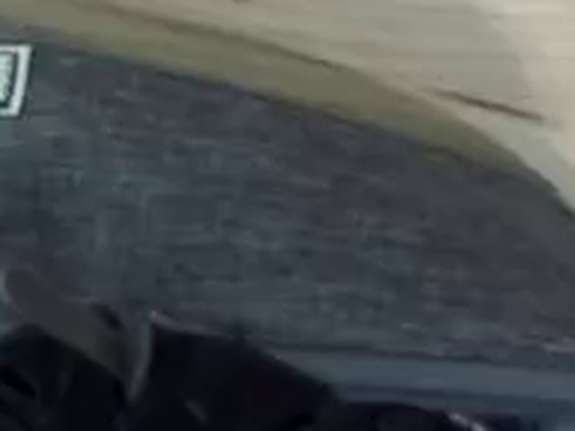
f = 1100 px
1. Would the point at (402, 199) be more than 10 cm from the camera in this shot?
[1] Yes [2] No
[1]
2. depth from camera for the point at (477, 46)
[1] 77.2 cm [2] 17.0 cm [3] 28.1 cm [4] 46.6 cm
[3]
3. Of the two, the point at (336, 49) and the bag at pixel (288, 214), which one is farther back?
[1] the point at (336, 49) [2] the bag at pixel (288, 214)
[1]
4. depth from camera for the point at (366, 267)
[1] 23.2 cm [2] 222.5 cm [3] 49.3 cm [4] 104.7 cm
[1]
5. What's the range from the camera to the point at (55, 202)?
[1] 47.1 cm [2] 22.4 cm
[2]
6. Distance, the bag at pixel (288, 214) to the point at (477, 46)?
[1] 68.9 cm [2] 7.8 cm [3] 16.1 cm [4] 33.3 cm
[2]
